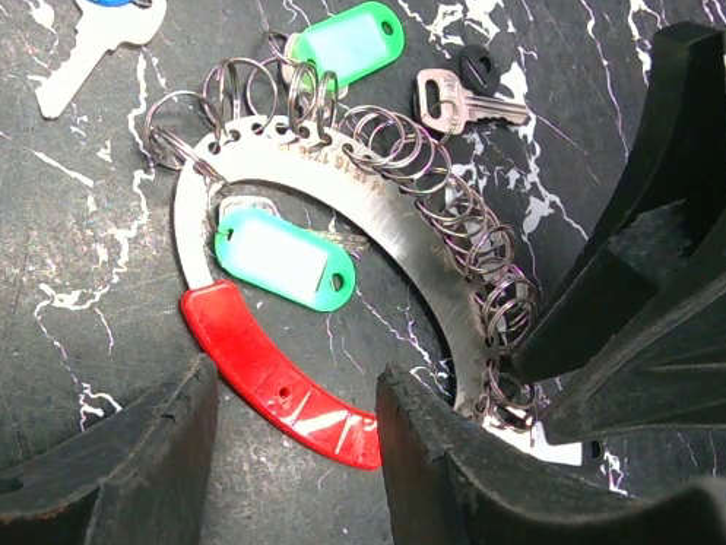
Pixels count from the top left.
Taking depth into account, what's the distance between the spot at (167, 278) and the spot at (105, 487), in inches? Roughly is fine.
5 inches

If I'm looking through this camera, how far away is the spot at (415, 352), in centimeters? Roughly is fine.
22 centimeters

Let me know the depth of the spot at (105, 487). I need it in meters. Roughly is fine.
0.07 meters

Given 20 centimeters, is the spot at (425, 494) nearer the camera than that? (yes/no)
Yes

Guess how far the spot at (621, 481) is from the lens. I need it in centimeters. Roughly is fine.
26 centimeters

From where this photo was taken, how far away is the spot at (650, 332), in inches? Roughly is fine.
7 inches

